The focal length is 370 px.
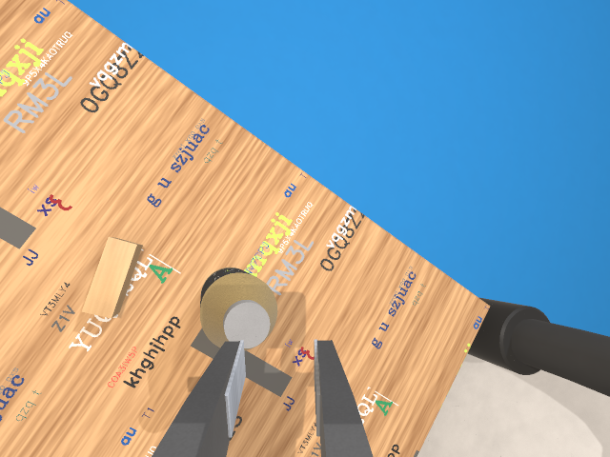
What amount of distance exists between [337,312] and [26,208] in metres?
0.340

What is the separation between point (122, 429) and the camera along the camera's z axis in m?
0.365

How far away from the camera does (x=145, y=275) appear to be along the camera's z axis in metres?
0.378

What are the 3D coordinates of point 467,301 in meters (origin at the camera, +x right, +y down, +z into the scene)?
(0.214, 0.096, 0.482)

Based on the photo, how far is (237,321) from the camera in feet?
0.781

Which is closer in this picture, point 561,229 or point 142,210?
point 142,210

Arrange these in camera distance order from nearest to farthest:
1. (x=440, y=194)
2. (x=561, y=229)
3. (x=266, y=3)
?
(x=266, y=3) < (x=440, y=194) < (x=561, y=229)

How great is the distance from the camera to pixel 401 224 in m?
1.446

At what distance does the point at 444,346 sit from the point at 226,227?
0.313 meters

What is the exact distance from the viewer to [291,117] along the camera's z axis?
1.348 metres

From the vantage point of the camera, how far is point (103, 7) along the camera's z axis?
3.924 ft

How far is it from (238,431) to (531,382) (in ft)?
1.621

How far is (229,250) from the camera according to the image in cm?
40.3

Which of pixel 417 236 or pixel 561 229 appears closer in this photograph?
pixel 417 236

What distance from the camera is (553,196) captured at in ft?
5.454

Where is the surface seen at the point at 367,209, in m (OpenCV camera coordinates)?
(0.241, -0.072, 1.410)

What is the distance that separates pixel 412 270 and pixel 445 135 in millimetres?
1236
